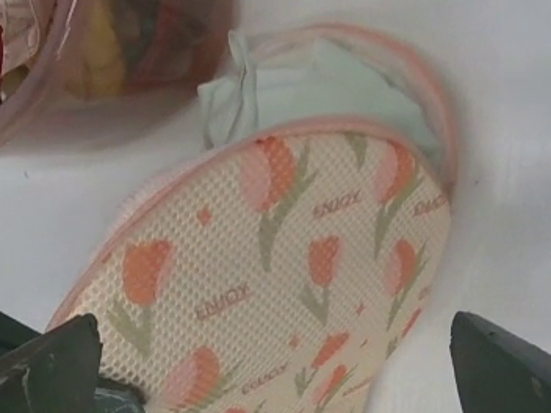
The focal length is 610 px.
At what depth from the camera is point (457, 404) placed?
34.6 centimetres

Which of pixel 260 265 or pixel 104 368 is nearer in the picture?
pixel 104 368

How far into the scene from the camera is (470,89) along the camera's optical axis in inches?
13.39

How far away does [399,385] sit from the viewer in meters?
0.364

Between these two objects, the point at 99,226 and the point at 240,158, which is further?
the point at 99,226

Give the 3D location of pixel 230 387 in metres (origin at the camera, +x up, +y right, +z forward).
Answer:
(-0.071, -0.018, 0.236)

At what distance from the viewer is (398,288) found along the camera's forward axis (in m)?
0.280

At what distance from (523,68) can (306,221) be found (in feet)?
0.563

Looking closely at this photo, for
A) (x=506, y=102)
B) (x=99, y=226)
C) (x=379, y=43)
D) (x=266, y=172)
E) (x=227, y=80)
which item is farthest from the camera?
(x=99, y=226)

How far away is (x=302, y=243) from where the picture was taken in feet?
0.768

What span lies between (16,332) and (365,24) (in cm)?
26.6

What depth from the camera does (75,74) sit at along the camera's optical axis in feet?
1.278

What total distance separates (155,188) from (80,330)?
83 mm

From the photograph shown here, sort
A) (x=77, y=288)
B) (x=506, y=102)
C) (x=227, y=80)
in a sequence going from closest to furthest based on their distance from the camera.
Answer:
(x=77, y=288)
(x=506, y=102)
(x=227, y=80)

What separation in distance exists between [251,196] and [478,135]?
176 mm

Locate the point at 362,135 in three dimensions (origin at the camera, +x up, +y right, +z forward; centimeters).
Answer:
(2.7, 3.3, 23.5)

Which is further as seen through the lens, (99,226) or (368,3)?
(99,226)

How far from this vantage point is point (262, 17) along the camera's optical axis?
1.341 feet

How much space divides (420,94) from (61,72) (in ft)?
0.628

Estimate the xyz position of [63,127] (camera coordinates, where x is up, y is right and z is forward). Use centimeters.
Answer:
(5.7, -15.4, 45.0)

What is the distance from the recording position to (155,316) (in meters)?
0.205

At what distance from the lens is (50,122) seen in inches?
16.95

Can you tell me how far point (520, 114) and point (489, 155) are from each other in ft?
0.086
